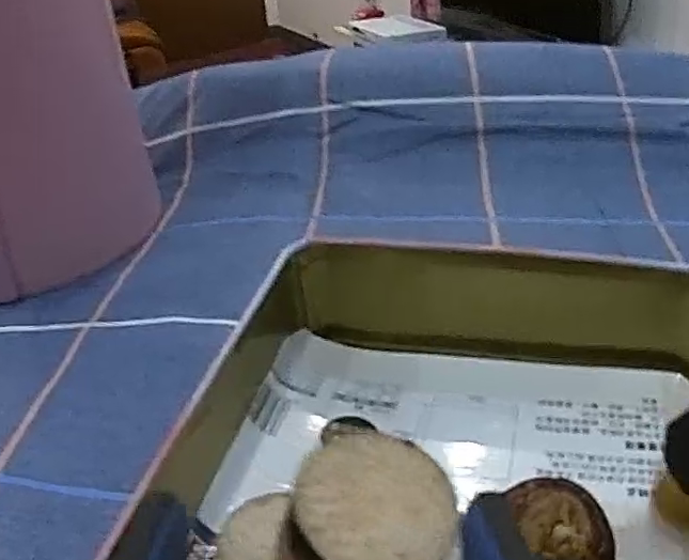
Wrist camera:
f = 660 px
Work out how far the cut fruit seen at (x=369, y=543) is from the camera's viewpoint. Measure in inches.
4.1
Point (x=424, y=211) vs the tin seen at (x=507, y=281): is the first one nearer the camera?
No
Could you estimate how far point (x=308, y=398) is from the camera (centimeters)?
22.0
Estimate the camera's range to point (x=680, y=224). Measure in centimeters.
30.8
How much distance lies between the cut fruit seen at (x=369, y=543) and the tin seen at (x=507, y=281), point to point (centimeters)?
13.0
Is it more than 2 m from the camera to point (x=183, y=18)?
Yes
